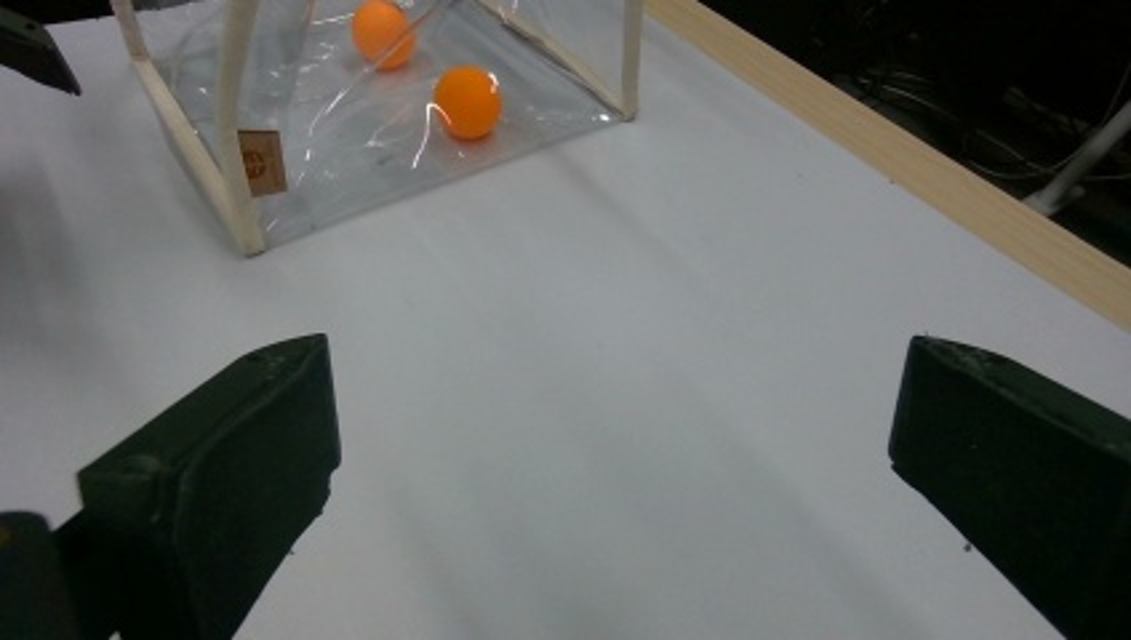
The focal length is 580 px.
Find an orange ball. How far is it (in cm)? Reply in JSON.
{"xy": [465, 97], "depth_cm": 32.9}
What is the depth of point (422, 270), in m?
0.287
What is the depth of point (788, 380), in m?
0.265
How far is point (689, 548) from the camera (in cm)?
21.5
